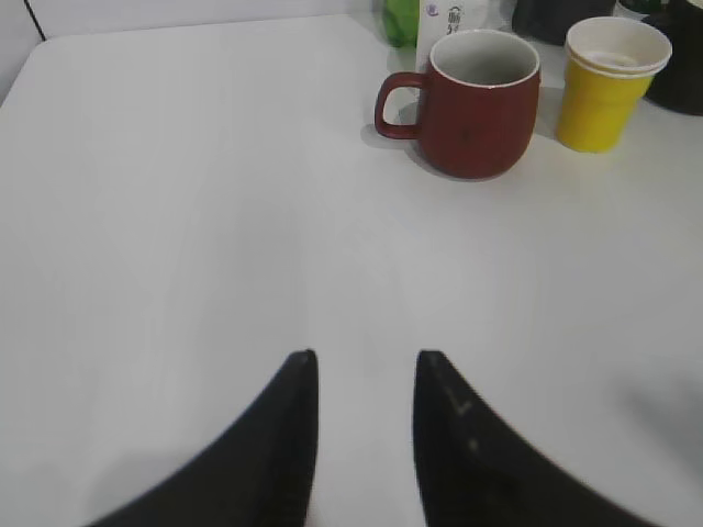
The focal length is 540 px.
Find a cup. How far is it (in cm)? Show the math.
Location: (481, 137)
Opposite edges: (428, 160), (504, 33)
Size in pixels = √((504 − 428)² + (160 − 33)²) = 148 px
Physical size ≈ 10.5 cm
Distance = focal length × physical size ÷ size in pixels = 540 × 10.5 ÷ 148 = 38.3 cm
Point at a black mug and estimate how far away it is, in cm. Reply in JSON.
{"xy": [545, 21], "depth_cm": 51.4}
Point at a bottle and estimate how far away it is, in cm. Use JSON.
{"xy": [406, 26], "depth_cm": 53.2}
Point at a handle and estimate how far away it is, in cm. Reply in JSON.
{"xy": [389, 131], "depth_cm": 42.7}
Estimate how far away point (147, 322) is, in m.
0.34
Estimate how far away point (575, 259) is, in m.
0.36
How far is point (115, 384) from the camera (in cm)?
30.8
